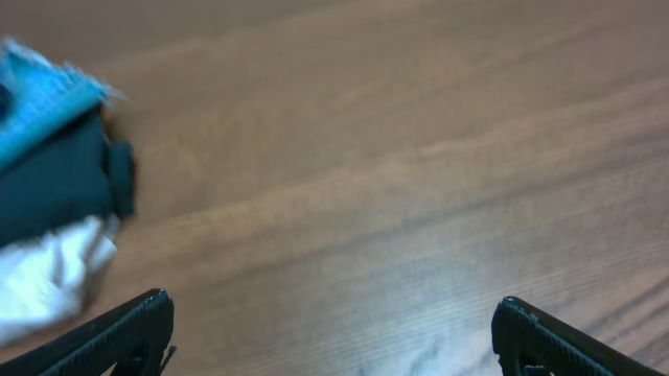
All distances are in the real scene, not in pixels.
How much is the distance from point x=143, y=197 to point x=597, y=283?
377 mm
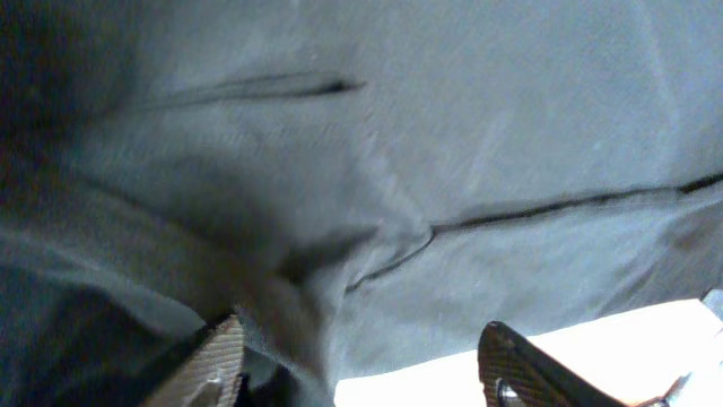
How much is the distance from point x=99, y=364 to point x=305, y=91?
130 mm
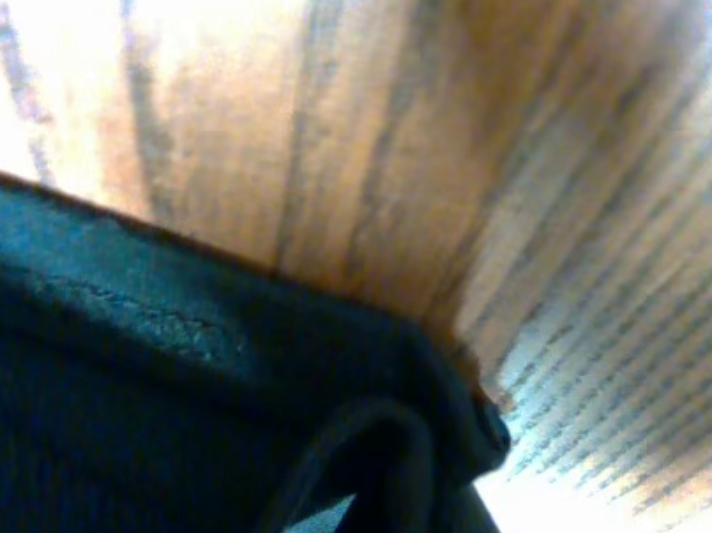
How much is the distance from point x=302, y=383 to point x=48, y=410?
46 mm
